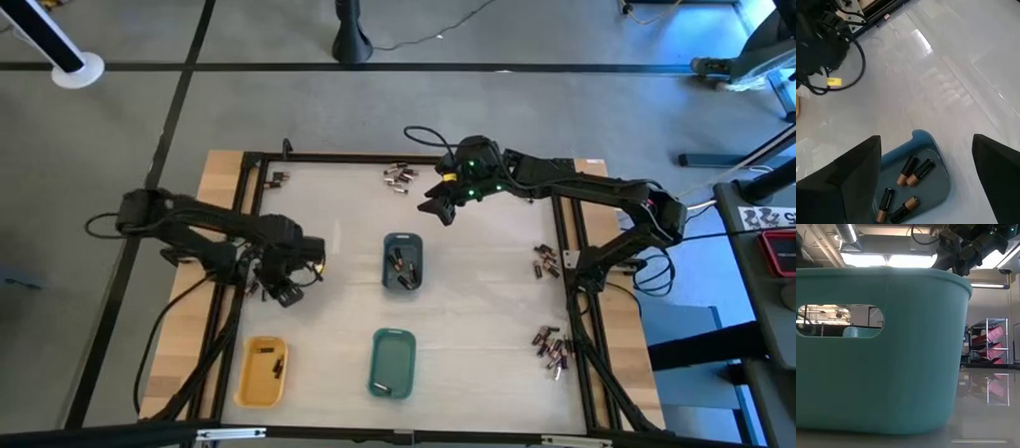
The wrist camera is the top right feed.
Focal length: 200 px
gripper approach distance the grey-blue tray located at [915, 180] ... 15.2 centimeters.
